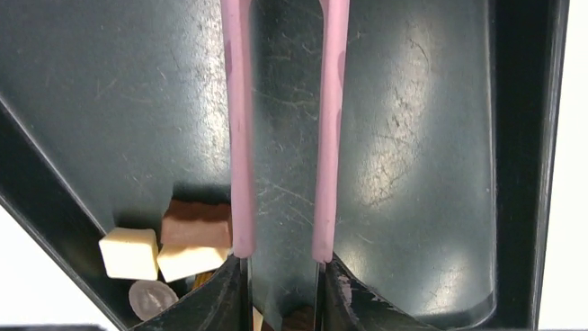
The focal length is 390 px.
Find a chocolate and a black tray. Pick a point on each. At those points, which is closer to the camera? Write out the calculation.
Chocolate: pixel (197, 225), depth ≈ 19.1 cm
Black tray: pixel (65, 78), depth ≈ 16.7 cm
Compare the depths: 16.7 < 19.1
Closer: black tray
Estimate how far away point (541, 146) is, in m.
0.161
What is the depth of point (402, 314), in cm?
8.3
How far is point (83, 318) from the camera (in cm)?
26.4
